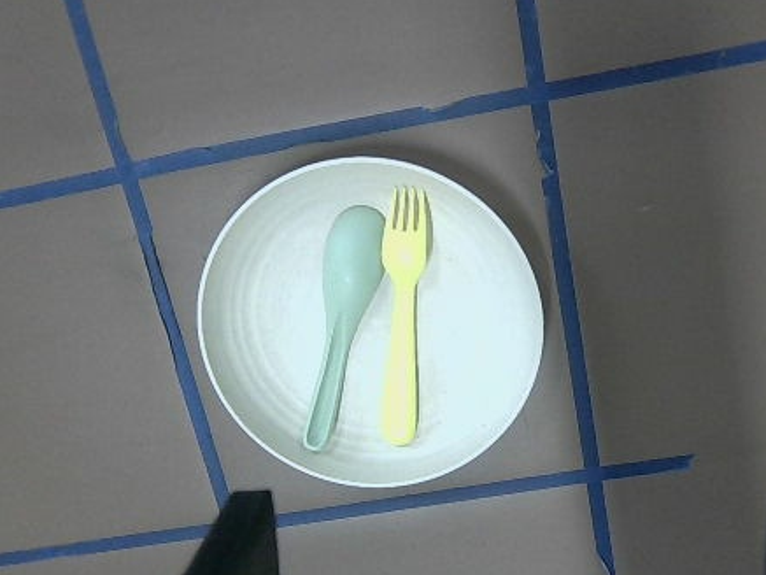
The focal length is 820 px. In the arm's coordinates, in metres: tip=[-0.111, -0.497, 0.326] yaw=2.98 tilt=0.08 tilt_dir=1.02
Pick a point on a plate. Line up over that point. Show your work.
Plate: at (472, 358)
Going straight down, the gripper lands at: (510, 230)
Error right in the picture ≈ -0.022 m
Error up in the picture ≈ -0.083 m
Picture right, in the arm's axes = (cos(yaw), sin(yaw)) = (cos(2.98), sin(2.98)) = (-0.987, 0.161)
Picture up, in the arm's axes = (-sin(yaw), cos(yaw)) = (-0.161, -0.987)
Move = error right × picture right + error up × picture up = -0.022 × (-0.987, 0.161) + (-0.083) × (-0.161, -0.987) = (0.035, 0.078) m
Target = tip + move = (-0.111, -0.497) + (0.035, 0.078) = (-0.076, -0.419) m
Distance to move = √(0.035² + 0.078²) = 0.085 m
Lined up before moving (within 0.02 m)? 0.085 ≥ 0.02, so no
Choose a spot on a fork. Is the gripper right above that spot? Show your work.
Fork: at (402, 328)
Going straight down, the gripper lands at: (510, 230)
Error right in the picture ≈ -0.063 m
Error up in the picture ≈ -0.061 m
Picture right, in the arm's axes = (cos(yaw), sin(yaw)) = (cos(2.98), sin(2.98)) = (-0.987, 0.161)
Picture up, in the arm's axes = (-sin(yaw), cos(yaw)) = (-0.161, -0.987)
Move = error right × picture right + error up × picture up = -0.063 × (-0.987, 0.161) + (-0.061) × (-0.161, -0.987) = (0.072, 0.050) m
Target = tip + move = (-0.111, -0.497) + (0.072, 0.050) = (-0.039, -0.447) m
Distance to move = √(0.072² + 0.050²) = 0.088 m
Lined up (within 0.02 m)? 0.088 ≥ 0.02, so no
